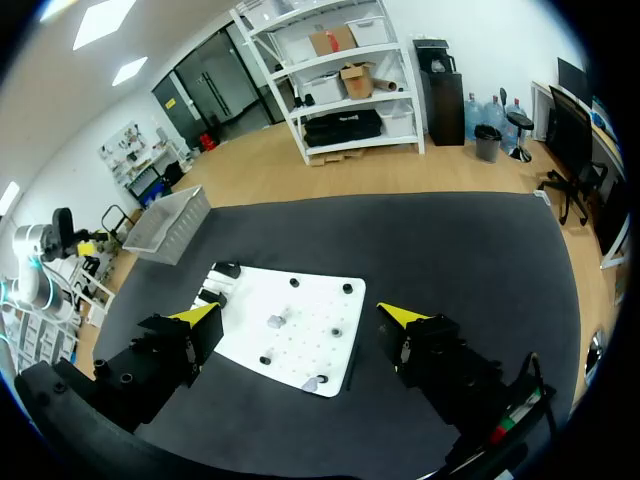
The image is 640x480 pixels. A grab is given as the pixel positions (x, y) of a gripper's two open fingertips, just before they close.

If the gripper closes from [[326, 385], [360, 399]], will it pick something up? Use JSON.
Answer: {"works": false, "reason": "finger_hits_object"}

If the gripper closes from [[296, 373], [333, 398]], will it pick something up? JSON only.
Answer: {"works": true}

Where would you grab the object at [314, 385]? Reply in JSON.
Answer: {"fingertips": [[301, 378], [327, 392]]}

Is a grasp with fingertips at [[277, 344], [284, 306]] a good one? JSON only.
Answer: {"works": true}

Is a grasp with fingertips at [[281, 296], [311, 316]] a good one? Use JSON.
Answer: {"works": false, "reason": "misses"}

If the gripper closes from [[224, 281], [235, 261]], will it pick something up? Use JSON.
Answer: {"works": true}

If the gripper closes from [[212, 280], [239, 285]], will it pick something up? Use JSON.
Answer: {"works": false, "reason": "misses"}

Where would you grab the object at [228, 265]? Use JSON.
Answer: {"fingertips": [[221, 287], [241, 257]]}

